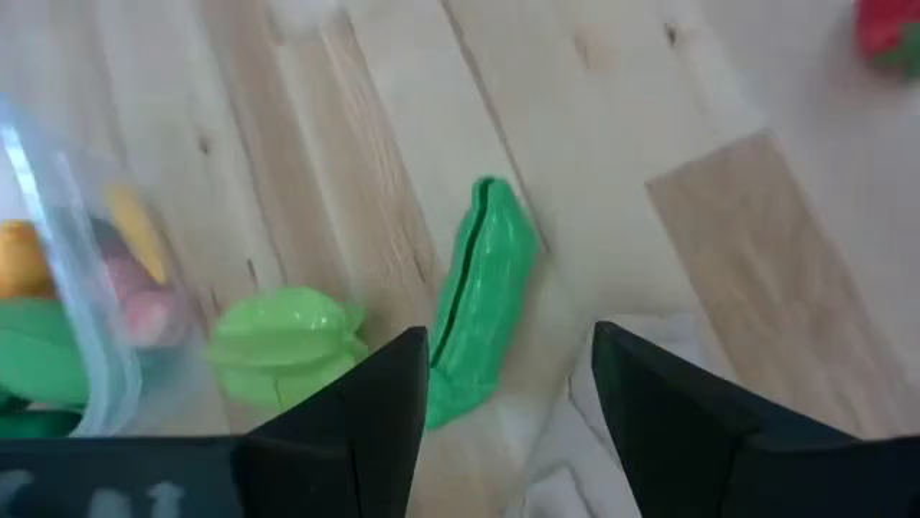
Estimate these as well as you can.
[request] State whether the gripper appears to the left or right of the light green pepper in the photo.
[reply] right
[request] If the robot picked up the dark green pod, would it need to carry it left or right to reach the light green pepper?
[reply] left
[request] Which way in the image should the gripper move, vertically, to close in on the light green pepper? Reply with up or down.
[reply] down
